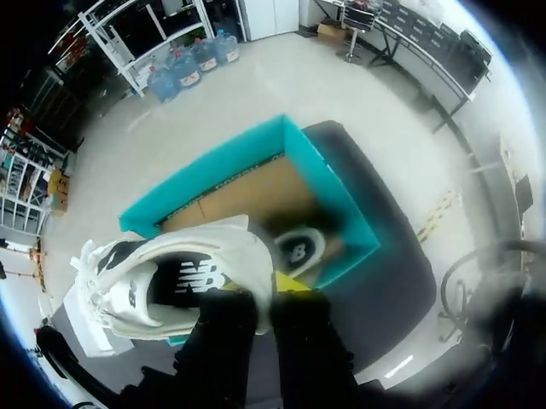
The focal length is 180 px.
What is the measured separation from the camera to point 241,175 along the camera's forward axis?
43.5cm

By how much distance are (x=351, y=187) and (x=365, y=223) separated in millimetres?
198

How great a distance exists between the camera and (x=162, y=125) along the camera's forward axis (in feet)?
4.929

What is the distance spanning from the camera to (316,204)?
40.6 cm

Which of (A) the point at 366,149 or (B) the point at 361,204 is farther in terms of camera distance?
(A) the point at 366,149

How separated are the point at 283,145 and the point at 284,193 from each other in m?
0.114

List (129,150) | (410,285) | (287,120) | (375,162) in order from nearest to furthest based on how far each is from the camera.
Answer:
1. (287,120)
2. (410,285)
3. (375,162)
4. (129,150)

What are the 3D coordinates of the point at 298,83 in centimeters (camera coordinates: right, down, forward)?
(30.6, -123.0, 147.1)

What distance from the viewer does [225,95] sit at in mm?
1501

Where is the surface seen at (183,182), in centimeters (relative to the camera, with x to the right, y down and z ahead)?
(-16.8, -4.8, 33.4)

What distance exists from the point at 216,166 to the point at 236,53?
2074mm

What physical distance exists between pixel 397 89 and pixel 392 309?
2388mm

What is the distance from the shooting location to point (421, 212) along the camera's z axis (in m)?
1.109

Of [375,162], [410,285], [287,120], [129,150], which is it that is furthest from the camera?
[129,150]

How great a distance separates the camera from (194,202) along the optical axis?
0.430 metres

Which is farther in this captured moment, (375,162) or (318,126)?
(375,162)

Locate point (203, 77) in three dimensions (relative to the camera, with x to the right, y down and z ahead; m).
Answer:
(-0.748, -1.516, 1.612)

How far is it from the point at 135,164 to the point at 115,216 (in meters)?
0.573

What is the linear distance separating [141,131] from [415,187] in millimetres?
2794

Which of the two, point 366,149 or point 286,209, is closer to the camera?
point 286,209

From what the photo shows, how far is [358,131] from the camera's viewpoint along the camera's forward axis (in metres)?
1.304

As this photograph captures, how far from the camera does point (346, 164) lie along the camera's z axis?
43.1 cm

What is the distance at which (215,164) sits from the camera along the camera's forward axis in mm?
342
